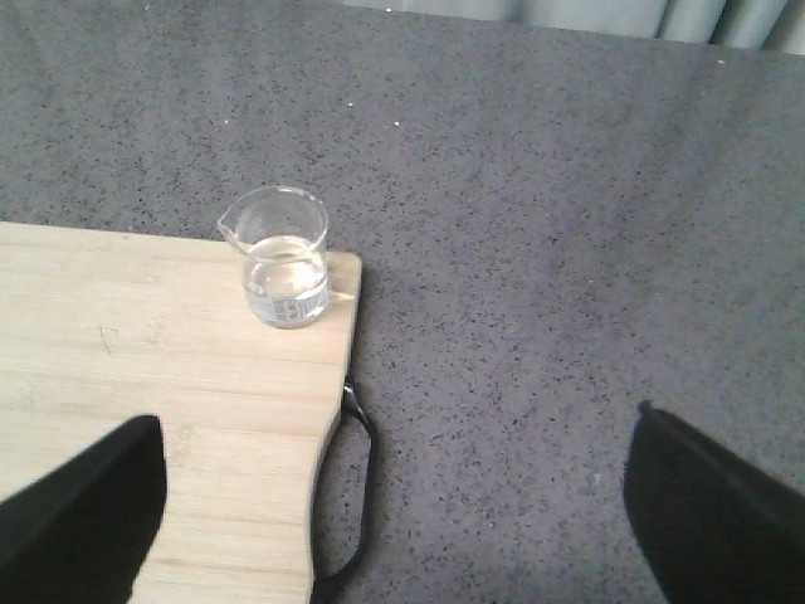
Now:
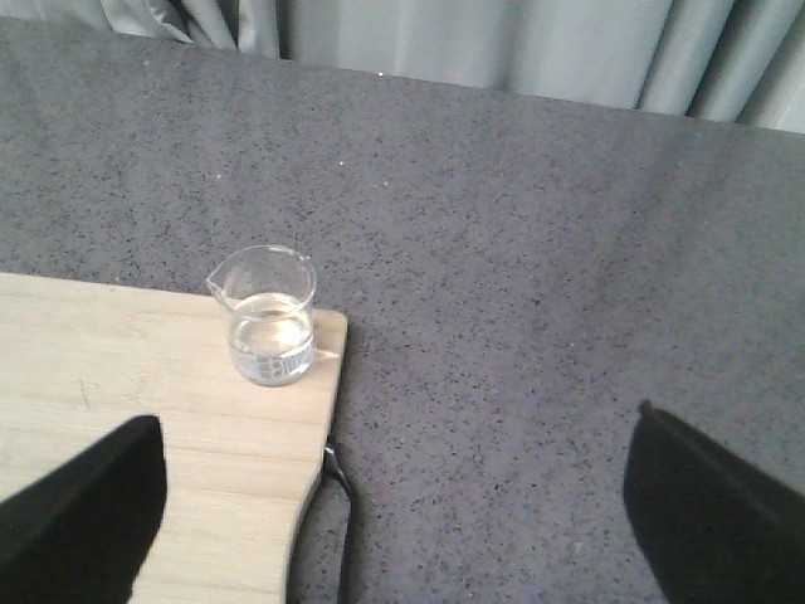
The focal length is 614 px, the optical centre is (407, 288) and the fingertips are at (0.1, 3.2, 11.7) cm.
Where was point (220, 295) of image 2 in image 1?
[232, 238]
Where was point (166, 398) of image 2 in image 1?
[185, 341]
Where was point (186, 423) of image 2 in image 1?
[206, 365]
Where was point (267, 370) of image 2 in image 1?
[283, 312]
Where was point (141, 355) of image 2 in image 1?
[158, 301]
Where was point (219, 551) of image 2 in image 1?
[243, 487]
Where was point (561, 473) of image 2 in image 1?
[580, 408]
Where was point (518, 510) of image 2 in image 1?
[537, 443]
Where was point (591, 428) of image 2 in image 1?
[610, 363]
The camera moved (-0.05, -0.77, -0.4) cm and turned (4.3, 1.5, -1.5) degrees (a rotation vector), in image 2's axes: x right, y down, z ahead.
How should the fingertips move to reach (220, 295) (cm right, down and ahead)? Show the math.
Match in image 1: (232, 238)
Lens distortion: small
Without the rotation = (232, 238) rotated by (-4.3, -1.5, 1.5) degrees = (216, 279)
Disparity in y = 279 - 295 = -16 px
Pixels from centre = 279 - 288 = -9 px
Depth = (focal length * move down - pixels from centre * move ahead) / disparity = (614 * (-0.77) - (-9) * (-0.4)) / (-16) = (-472.78 - 3.6) / (-16) = -476.38 / (-16) = 29.8 cm
Right of the camera = (x - centre x) * depth / focal length = (220 - 407) * 29.8 / 614 = -9.1 cm
Down from the camera = (y - centre y) * depth / focal length = (295 - 288) * 29.8 / 614 = 0.3 cm
Offset = (right, down, depth) - fingertips = (-9.1, 0.3, 29.8) - (0.1, 3.2, 11.7) = (-9.2, -2.9, 18.1) cm
Would closing now pinch that exact spot? no
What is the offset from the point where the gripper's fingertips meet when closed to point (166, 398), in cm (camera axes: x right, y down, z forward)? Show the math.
Match in image 1: (185, 341)
Lens distortion: small, but the shift is too small to rely on once the turn is undone
Estimated depth ~ 31.5 cm
Right of the camera ~ -12.2 cm
Down from the camera ~ 5.6 cm
Offset = (right, down, depth) - fingertips = (-12.2, 5.6, 31.5) - (0.1, 3.2, 11.7) = (-12.3, 2.4, 19.8) cm
Would closing now pinch that exact spot? no
